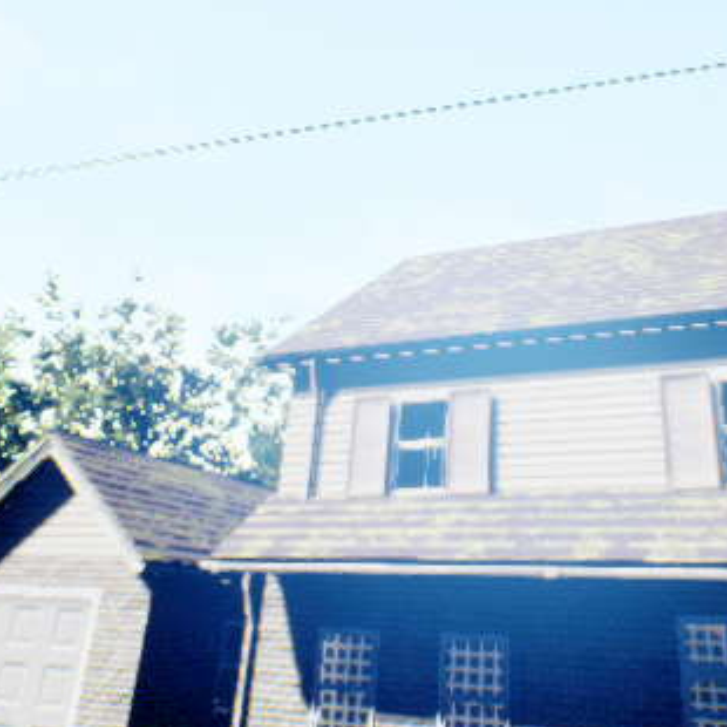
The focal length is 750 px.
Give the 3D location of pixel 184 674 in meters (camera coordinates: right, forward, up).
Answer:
(-3.00, 14.51, -5.33)

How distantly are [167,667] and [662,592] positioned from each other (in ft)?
28.4

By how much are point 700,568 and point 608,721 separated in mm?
2665

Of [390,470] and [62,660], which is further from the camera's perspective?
[62,660]

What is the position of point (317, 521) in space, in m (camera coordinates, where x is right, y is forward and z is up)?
(-0.59, 12.05, -2.33)

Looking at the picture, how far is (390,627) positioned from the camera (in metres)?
11.6

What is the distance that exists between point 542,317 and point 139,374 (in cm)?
3787

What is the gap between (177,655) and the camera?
1438 centimetres

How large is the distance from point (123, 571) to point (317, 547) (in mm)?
4747

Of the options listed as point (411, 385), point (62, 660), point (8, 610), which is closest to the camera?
point (411, 385)

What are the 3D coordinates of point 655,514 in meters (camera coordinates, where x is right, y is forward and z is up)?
(3.87, 9.69, -1.92)

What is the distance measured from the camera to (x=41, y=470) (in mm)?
16018

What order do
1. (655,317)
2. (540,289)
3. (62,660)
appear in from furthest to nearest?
1. (62,660)
2. (540,289)
3. (655,317)

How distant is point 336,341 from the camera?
1364 centimetres

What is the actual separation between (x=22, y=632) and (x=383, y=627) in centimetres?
731

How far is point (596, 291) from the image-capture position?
12.5 meters

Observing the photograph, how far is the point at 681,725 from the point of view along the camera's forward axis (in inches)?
370

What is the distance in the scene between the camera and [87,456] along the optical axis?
1542 cm

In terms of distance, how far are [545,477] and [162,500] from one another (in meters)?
8.23

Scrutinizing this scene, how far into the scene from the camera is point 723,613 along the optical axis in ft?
31.0

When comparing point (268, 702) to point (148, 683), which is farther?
point (148, 683)

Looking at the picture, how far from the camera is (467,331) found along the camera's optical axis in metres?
12.2

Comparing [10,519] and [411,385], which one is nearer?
[411,385]
